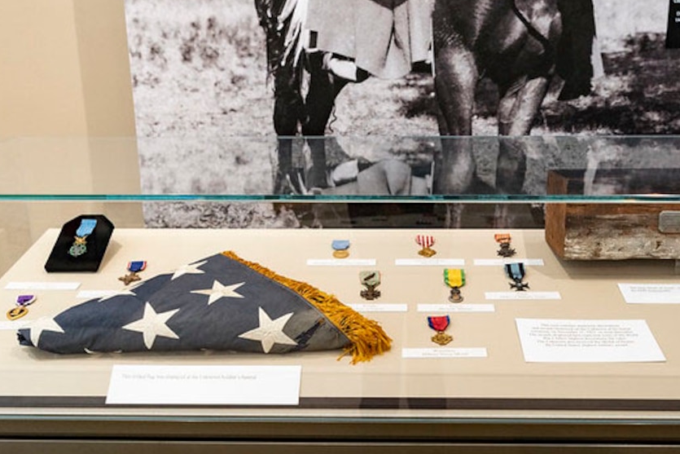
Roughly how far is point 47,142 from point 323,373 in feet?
3.18

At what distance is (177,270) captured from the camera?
158cm

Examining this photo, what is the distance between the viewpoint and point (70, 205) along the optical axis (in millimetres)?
1754

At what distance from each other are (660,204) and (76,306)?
1.10 metres

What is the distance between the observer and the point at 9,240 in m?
1.72

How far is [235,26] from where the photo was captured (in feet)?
7.22

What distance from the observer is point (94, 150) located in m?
1.76

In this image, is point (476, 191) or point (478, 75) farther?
point (478, 75)

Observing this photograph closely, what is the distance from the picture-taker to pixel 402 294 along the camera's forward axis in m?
1.52

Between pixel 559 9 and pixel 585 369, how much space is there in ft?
3.89

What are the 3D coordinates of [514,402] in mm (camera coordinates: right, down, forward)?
(295, 296, 1286)

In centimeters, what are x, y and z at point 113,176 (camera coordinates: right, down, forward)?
(-41, -9, 147)

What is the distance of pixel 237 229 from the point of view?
180 cm

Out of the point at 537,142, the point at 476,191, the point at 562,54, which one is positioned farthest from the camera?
the point at 562,54

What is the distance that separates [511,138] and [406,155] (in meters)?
0.33

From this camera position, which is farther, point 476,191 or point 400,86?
point 400,86

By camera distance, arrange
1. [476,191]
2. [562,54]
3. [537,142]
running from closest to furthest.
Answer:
[476,191], [537,142], [562,54]

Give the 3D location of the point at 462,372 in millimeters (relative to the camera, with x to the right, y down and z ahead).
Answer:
(211, 250, 1311)

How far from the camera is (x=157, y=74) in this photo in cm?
225

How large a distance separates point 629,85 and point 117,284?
4.84 ft

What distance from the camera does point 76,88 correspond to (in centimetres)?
232

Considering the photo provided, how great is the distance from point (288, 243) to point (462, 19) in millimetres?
851

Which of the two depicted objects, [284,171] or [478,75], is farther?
[478,75]
